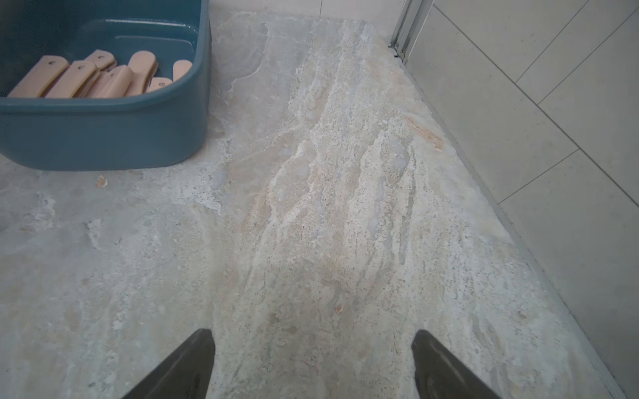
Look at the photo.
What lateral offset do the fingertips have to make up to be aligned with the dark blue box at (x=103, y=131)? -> 13.2 centimeters to the left
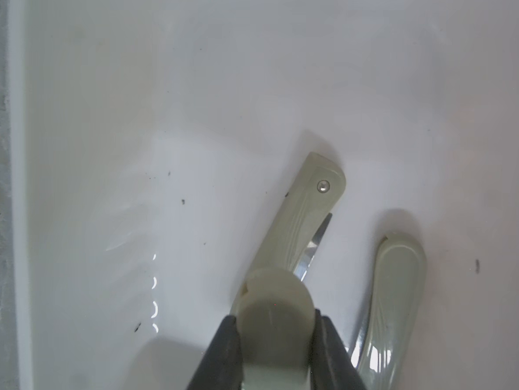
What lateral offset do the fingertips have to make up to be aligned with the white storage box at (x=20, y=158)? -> 8.1 centimeters to the left
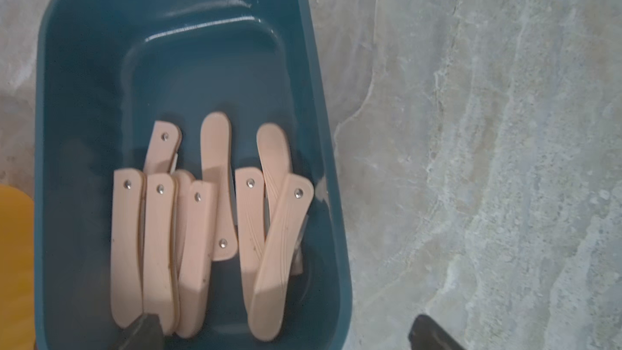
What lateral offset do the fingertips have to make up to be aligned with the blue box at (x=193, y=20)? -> 7.2 centimeters to the left
